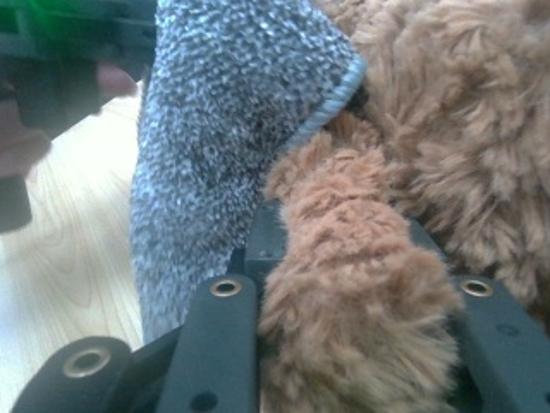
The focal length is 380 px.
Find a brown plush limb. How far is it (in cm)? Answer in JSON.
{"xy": [346, 327], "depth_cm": 6.5}
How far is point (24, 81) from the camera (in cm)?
13.5
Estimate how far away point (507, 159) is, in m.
0.083
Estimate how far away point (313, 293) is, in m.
0.069
